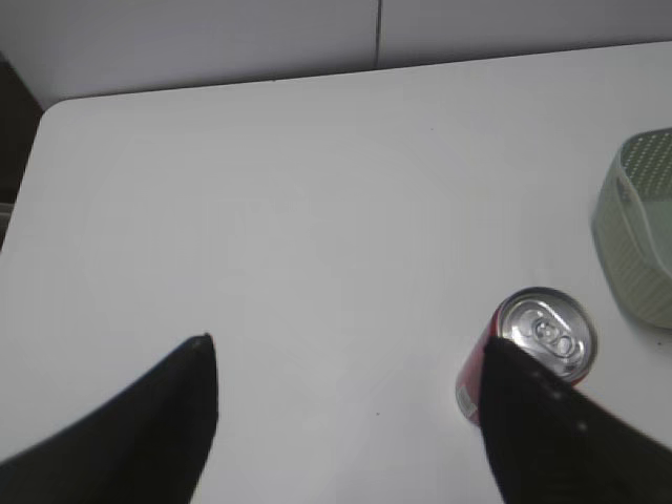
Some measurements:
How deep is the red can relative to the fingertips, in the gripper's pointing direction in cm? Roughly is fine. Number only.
16

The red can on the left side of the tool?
no

